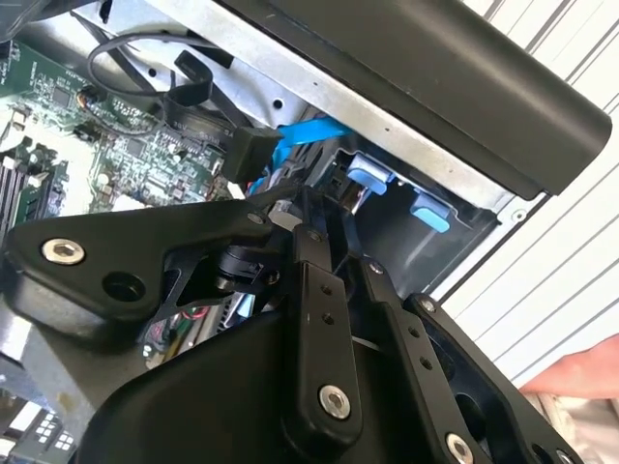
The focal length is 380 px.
1. Point (292, 38) and point (334, 231): which is further from the camera? Reply in plain English.
Comparing point (292, 38) with point (334, 231), the object at greater depth is point (334, 231).
2. Estimate the distance between the camera and point (112, 347). [inches] Reply in plain English.
The camera is separated from point (112, 347) by 2.7 inches.
3. From point (315, 132), how far is point (207, 293)? [inches] Reply in plain English.
Between point (315, 132) and point (207, 293), the distance is 2.7 inches.
4. Tell me the distance between the camera and point (207, 293). [inches] Reply in plain English.
From where the picture was taken, point (207, 293) is about 4.1 inches away.
5. How far is point (323, 301) from where the picture was taken? [inches] Reply in plain English.
From the viewpoint of this photo, point (323, 301) is 3.5 inches away.
6. Distance, point (112, 347) to point (292, 38)? [inches] Reply in plain English.
The actual distance between point (112, 347) and point (292, 38) is close to 3.9 inches.
